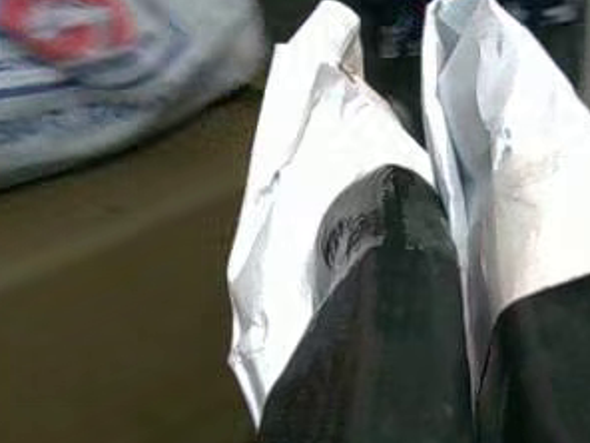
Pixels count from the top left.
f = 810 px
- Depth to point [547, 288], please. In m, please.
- approximately 0.065 metres
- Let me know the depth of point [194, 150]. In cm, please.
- approximately 50.6 centimetres
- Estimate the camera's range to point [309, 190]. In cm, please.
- approximately 11.0 centimetres
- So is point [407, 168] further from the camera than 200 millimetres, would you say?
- no
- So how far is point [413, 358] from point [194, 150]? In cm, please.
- approximately 45.4 centimetres
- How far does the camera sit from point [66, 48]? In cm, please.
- approximately 45.0 centimetres
